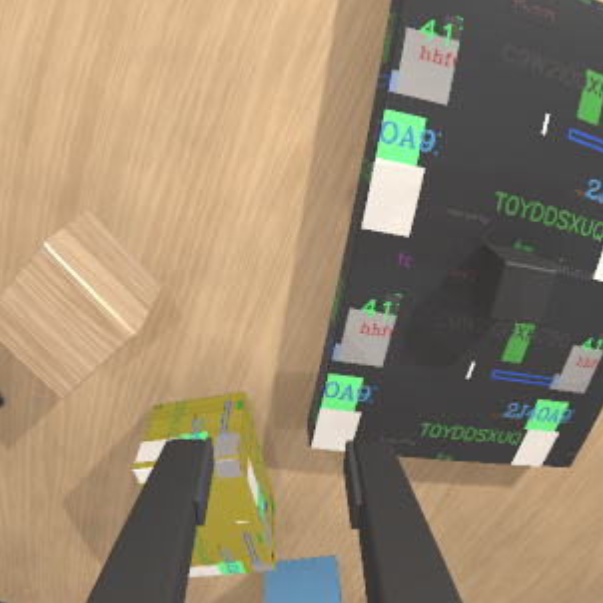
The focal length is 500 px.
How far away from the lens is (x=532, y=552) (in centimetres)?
34.4

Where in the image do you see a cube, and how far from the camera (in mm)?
(72, 304), 187 mm

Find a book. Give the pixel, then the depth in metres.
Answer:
[516, 164], 0.200 metres

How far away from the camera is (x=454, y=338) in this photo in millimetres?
234

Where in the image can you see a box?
(232,484)

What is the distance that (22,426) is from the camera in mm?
275

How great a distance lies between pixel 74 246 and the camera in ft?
0.634

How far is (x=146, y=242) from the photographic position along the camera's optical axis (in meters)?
0.233

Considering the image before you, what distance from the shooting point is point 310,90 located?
0.208 meters

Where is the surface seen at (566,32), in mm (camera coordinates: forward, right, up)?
(176, 114, 117)

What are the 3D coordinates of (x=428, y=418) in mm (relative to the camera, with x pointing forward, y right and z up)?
(253, 67, -60)

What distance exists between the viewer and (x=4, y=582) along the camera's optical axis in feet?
1.145

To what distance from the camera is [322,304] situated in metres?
0.250
